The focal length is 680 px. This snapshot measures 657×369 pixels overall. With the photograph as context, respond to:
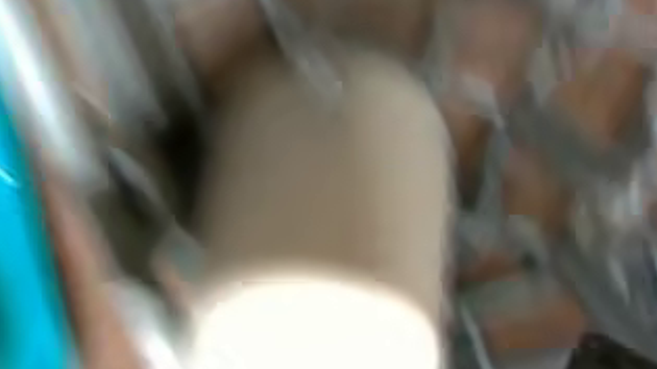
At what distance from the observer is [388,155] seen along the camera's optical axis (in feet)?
0.581

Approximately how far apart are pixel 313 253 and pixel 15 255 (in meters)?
0.168

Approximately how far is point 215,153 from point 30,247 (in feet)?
0.322

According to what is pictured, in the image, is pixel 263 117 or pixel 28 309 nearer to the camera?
pixel 263 117

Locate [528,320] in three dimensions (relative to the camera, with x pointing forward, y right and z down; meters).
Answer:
(0.268, 0.072, 0.049)

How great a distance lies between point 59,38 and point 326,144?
0.072 metres

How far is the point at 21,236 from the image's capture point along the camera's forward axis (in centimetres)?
25.8

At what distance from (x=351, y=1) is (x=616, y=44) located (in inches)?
3.51

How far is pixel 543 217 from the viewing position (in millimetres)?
257

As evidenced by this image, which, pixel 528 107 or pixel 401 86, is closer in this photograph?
pixel 401 86

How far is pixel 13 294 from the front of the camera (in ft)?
0.877

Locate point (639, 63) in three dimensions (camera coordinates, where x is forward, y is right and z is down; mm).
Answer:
(239, 103, -41)

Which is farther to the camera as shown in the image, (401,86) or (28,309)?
(28,309)

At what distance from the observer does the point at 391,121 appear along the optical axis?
0.189 m

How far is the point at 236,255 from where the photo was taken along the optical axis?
0.156 metres

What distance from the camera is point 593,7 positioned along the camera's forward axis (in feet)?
0.759

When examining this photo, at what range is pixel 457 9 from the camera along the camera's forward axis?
0.232 m

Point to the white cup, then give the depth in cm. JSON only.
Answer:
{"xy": [328, 267], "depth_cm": 14.4}
